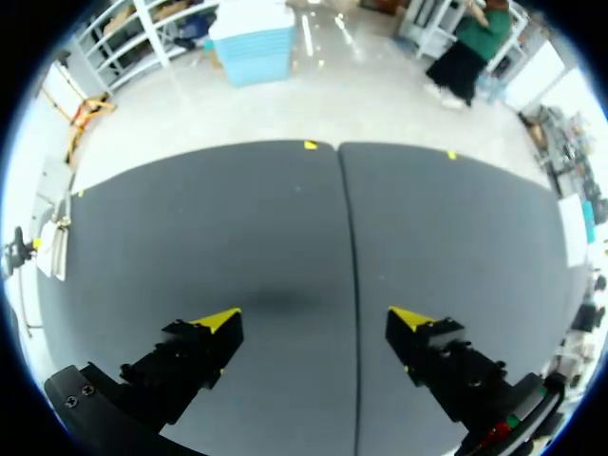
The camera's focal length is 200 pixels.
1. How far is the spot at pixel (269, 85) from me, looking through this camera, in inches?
It's 49.3 in away.
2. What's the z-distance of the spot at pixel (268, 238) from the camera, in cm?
That's 24.5 cm.
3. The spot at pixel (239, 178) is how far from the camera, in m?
Around 0.258 m.
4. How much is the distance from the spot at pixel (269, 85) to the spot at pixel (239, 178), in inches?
They're about 59.5 in apart.
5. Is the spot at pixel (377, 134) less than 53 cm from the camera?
no
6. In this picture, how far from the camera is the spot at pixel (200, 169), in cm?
Around 25.8 cm.
